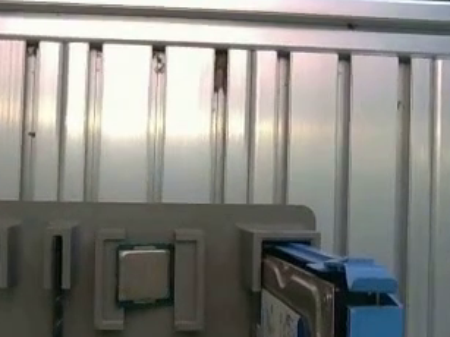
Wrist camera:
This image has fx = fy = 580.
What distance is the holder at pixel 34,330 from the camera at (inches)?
13.9 in

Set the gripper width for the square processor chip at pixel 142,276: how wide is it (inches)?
1.3 in

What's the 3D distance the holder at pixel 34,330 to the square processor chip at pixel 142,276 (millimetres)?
75 mm

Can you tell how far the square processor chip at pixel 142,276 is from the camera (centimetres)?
34.7 cm

